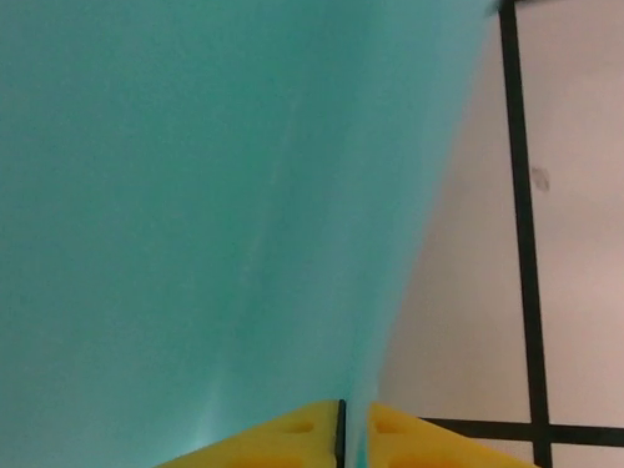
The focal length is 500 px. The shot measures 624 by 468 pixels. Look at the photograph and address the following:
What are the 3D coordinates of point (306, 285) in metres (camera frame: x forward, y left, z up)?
(0.132, 0.001, -0.014)

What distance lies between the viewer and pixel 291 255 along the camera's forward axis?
5.32 inches

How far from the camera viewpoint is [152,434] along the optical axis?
13.9cm

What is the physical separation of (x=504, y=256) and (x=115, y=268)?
0.095m

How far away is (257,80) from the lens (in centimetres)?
13.3

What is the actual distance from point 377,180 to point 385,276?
24mm

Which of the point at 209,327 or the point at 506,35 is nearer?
the point at 506,35

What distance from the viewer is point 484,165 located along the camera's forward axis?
0.375ft

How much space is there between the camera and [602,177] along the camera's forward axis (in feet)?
0.339

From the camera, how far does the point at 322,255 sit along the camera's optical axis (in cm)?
13.1

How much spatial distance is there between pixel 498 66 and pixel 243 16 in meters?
0.064

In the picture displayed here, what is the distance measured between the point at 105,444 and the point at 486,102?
13.3 cm

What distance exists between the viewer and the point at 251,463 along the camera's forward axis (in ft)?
0.234

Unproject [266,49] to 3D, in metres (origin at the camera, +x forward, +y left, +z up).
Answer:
(0.132, 0.012, 0.049)

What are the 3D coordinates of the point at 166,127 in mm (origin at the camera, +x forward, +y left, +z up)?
(124, 36, 26)

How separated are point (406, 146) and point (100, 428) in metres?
0.110

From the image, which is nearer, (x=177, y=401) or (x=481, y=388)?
(x=481, y=388)

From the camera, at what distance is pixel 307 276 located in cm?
13.2

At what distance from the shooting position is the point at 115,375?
0.439 feet

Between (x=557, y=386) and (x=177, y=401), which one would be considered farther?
(x=177, y=401)

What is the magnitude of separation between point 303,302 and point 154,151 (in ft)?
0.177
